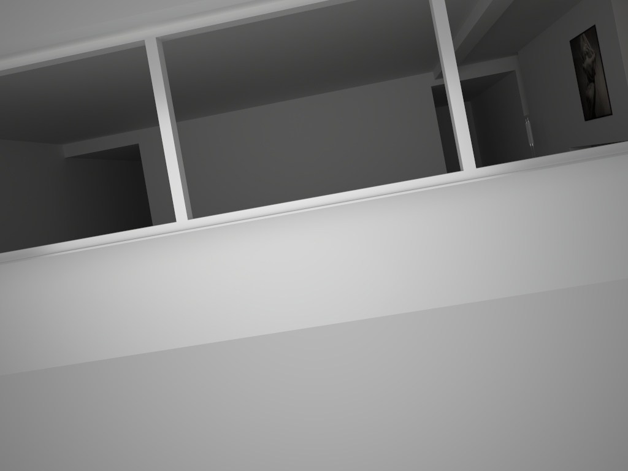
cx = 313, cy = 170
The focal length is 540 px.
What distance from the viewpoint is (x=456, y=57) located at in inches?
290

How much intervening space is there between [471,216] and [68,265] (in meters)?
3.01

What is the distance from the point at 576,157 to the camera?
11.2 feet

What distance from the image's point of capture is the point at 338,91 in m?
9.27

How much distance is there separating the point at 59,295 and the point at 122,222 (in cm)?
773

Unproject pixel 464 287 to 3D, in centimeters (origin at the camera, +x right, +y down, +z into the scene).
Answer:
(106, 83, 380)

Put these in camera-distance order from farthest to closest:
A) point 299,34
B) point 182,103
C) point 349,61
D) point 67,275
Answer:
point 182,103 > point 349,61 > point 299,34 > point 67,275

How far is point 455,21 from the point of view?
597cm

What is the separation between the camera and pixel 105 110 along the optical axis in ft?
24.2

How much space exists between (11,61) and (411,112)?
6542 millimetres

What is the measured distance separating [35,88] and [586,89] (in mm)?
6139

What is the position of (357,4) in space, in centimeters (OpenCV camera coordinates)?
(38, -146, 475)

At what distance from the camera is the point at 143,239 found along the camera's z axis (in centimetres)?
371

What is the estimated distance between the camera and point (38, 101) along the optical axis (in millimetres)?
6180

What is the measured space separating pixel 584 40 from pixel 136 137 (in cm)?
720

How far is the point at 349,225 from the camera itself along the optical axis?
12.7 feet

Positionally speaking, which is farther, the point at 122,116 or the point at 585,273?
the point at 122,116

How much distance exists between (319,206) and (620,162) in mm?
2090

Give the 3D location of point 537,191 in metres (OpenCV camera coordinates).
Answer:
(1.55, 0.15, 3.75)

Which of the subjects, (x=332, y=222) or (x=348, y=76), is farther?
(x=348, y=76)

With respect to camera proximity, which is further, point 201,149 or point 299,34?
point 201,149

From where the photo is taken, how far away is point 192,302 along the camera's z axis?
13.1ft

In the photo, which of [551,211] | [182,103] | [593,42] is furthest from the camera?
[182,103]
